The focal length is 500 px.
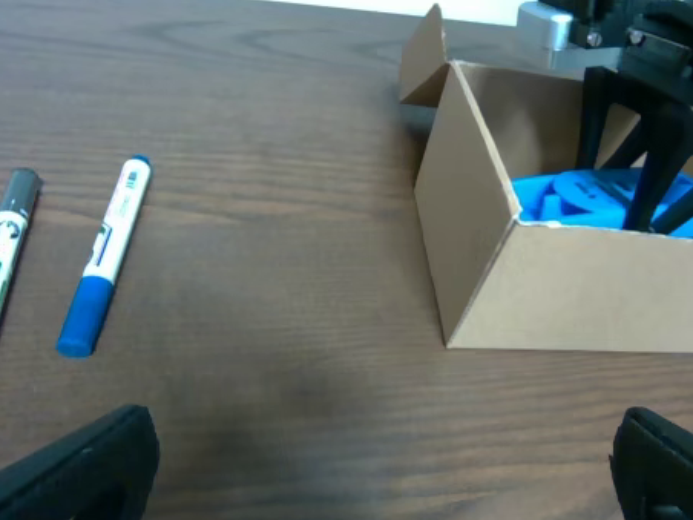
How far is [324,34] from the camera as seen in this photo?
1.691 ft

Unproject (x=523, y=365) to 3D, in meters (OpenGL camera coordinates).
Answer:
(0.098, -0.058, -0.268)

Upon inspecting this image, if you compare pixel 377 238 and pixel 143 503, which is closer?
pixel 143 503

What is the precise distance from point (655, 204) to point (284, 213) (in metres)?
0.214

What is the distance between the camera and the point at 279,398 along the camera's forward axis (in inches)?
9.38

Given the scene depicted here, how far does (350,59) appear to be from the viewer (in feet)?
1.596

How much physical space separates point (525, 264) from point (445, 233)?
7.1cm

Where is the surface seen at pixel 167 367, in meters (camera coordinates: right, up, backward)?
(-0.084, -0.051, -0.241)

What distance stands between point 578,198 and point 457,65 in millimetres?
108

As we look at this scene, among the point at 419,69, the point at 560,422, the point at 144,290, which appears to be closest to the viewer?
the point at 560,422

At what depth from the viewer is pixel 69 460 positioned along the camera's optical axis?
0.074 metres

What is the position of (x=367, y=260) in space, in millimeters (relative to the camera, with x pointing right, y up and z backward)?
(13, 0, -307)

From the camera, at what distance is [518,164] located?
34.5cm

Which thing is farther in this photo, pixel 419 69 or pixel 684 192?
pixel 419 69

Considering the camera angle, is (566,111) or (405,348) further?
(566,111)

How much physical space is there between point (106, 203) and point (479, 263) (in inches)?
8.77

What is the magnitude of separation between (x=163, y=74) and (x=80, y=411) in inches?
11.57

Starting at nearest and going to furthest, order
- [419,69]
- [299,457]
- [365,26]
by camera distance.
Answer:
1. [299,457]
2. [419,69]
3. [365,26]

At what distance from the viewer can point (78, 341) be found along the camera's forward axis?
23.2 cm

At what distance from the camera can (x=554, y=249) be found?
0.215m

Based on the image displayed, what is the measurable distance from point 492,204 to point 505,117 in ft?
0.411

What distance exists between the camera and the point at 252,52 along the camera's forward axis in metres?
0.465

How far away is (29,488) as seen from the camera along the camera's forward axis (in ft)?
0.218
